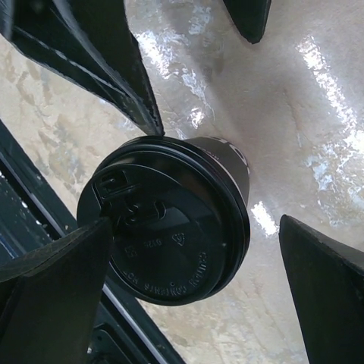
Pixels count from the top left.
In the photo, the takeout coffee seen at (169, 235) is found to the left of the gripper.
